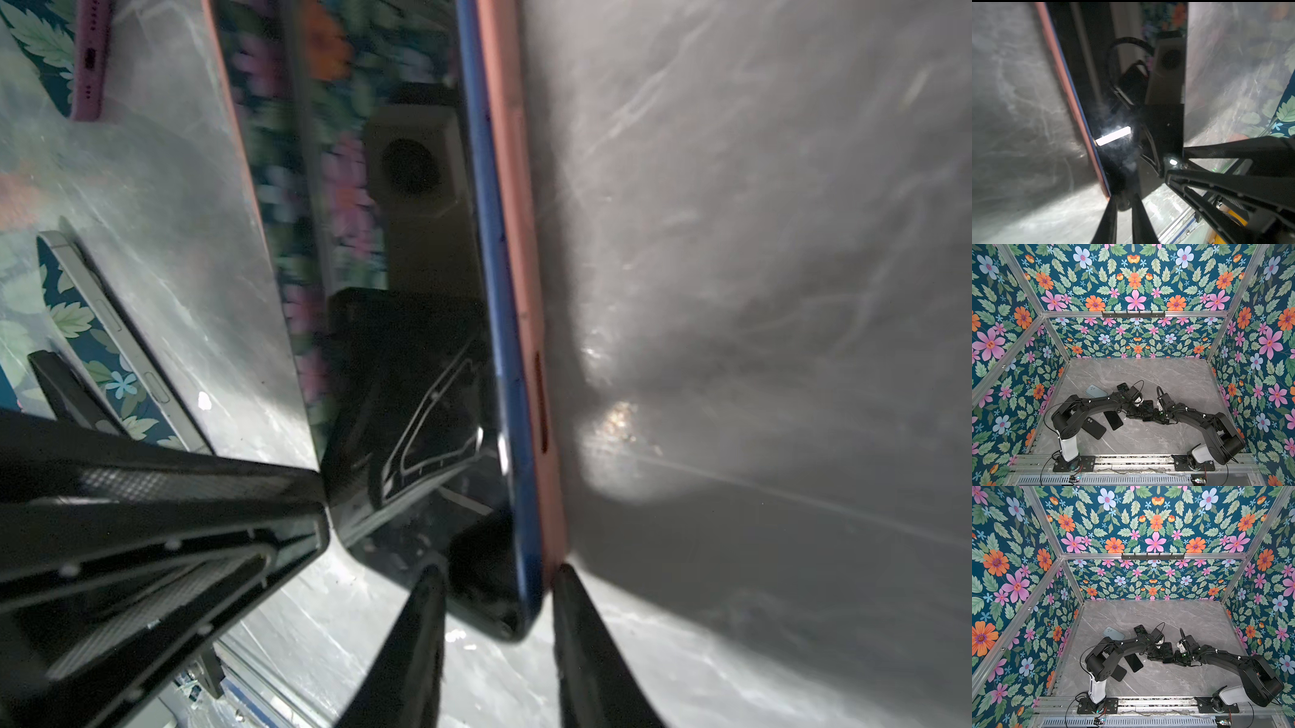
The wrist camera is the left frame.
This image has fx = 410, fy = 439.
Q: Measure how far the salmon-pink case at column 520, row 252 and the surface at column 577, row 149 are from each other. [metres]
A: 0.019
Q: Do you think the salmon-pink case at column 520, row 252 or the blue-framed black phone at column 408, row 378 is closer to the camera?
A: salmon-pink case
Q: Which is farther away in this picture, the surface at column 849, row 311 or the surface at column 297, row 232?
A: surface at column 297, row 232
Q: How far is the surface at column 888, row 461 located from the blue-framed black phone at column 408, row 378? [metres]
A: 0.087
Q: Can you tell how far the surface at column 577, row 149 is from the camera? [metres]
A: 0.071
